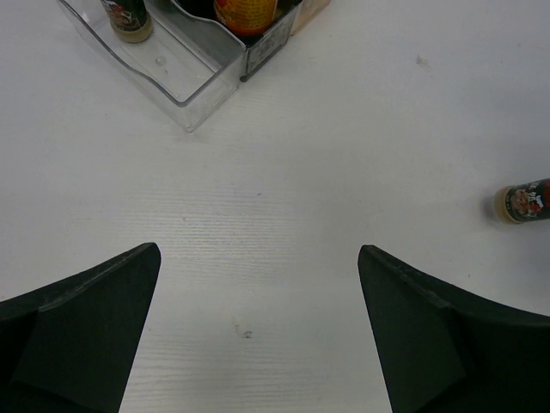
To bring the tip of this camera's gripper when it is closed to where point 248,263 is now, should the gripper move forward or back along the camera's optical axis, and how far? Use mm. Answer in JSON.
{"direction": "forward", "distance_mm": 162}

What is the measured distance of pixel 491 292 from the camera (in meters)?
0.34

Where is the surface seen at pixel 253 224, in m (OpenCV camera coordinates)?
(-0.016, 0.011, 0.320)

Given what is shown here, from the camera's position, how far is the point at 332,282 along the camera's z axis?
0.32m

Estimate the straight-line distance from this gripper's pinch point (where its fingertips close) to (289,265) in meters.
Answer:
0.17

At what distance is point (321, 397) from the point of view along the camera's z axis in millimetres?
297

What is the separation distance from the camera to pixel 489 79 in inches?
15.49

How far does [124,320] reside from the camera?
0.375ft

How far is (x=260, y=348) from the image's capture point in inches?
11.75

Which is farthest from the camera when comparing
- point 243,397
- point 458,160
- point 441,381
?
point 458,160

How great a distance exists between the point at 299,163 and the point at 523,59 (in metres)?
0.32

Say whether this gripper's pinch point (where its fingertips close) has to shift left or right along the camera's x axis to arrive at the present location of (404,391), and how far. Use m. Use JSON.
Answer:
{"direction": "right", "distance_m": 0.046}

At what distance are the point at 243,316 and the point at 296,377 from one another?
0.07 metres

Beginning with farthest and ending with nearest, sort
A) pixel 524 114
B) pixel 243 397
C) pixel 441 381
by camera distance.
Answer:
pixel 524 114 → pixel 243 397 → pixel 441 381

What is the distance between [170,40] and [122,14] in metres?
0.05

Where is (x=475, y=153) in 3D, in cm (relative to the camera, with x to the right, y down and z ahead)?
(22.8, -6.5, 37.0)

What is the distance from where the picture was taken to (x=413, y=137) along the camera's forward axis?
0.36 m

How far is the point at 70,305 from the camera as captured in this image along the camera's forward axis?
84 mm

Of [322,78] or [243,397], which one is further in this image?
[322,78]

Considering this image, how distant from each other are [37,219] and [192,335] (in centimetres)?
17.1

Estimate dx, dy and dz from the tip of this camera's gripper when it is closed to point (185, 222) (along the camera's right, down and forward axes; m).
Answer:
(-0.074, -0.007, 0.162)

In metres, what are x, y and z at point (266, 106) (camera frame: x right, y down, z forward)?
(-0.004, -0.109, 0.346)

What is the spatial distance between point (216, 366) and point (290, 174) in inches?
7.49

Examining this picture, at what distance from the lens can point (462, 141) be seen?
0.37 m

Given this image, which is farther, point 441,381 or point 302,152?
point 302,152

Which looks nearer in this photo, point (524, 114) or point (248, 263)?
point (248, 263)

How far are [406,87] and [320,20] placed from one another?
12.2cm
